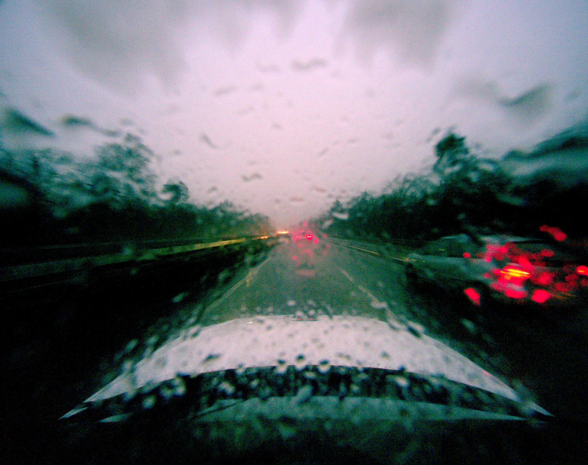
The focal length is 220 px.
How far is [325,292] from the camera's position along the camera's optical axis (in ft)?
18.7

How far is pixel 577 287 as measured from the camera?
2.68 meters

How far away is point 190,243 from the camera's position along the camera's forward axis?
7.65 metres

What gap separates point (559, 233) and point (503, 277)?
3.30 feet

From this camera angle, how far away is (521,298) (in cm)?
316

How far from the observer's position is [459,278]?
4.51 metres

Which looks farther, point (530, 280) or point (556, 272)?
point (530, 280)

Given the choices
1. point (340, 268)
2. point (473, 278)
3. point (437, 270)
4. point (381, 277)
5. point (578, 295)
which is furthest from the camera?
point (340, 268)

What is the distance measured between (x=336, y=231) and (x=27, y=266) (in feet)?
186

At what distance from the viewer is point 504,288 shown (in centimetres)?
351

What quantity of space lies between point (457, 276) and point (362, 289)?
223 cm

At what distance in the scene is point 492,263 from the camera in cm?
377

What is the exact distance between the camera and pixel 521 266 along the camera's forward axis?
3207 millimetres

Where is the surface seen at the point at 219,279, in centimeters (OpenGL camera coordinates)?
(-267, -162, -746)

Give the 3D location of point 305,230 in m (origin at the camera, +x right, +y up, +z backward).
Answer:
(0.81, 0.10, -22.81)

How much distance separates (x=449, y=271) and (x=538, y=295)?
73.2 inches

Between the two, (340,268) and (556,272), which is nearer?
(556,272)

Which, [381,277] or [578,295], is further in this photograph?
[381,277]

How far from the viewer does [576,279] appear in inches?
106

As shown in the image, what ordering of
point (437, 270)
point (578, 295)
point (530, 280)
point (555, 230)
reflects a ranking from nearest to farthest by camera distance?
point (578, 295) < point (555, 230) < point (530, 280) < point (437, 270)

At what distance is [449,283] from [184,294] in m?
6.08

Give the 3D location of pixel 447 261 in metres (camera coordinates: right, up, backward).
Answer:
(3.31, -0.67, -4.88)

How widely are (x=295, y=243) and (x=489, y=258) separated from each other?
19.4m
